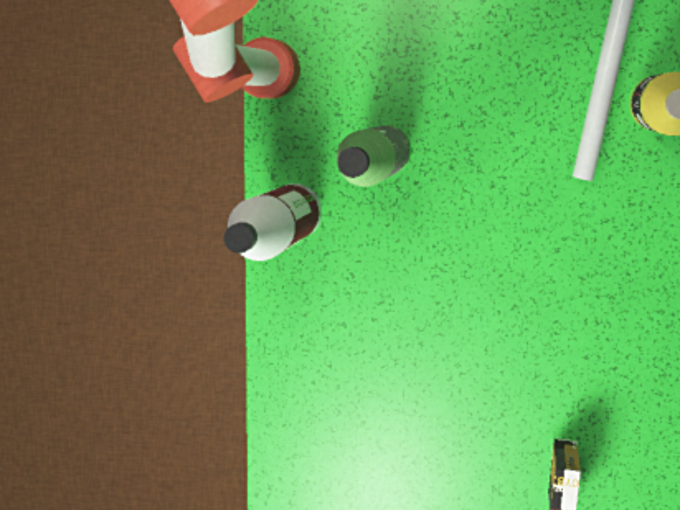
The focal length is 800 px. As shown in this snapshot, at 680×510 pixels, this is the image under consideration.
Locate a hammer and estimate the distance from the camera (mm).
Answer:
(618, 27), 854 mm

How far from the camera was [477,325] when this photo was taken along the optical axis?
38.77 inches

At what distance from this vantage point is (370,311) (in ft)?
3.32

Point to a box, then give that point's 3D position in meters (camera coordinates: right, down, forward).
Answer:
[563, 484], at (0.253, 0.259, 0.913)

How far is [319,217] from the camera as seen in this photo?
0.99 meters

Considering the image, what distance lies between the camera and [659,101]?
0.77 metres

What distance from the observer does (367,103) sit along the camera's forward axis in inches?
37.92

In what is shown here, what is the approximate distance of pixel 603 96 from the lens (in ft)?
2.86

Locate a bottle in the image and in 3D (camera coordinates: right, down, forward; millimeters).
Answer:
(273,221), at (-69, -36, 858)

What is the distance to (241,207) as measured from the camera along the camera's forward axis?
0.87 m
